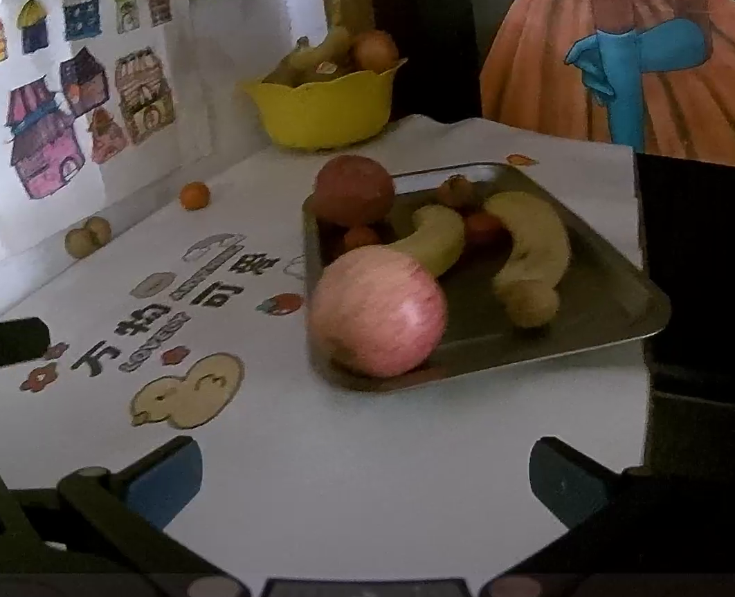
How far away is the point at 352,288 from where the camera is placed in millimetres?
231

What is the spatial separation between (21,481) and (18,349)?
3.90 inches

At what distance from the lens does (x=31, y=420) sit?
26.8 centimetres

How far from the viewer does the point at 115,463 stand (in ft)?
0.774

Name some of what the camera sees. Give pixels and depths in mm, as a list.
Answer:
- darker red apple [354,189]: 404 mm
- small brownish fruit [532,306]: 275 mm
- pink apple [378,312]: 227 mm
- metal tray [631,315]: 275 mm

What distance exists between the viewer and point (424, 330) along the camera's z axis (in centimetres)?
23.3

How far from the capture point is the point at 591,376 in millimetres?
249

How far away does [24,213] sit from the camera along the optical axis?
402mm

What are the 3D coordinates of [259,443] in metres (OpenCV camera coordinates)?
(-0.053, 0.071, 0.242)

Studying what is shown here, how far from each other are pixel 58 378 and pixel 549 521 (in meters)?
0.309

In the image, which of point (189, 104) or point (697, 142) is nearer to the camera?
point (189, 104)

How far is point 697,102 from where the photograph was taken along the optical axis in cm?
70.8

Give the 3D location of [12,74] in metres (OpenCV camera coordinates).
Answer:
(-0.328, -0.212, 0.359)

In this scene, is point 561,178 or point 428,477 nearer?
point 428,477

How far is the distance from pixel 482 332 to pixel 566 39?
28.42 inches

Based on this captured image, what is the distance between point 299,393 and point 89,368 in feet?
0.514

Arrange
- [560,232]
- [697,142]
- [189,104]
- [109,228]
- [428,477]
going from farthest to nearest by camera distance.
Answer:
[697,142], [189,104], [109,228], [560,232], [428,477]

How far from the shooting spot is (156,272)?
0.420 meters
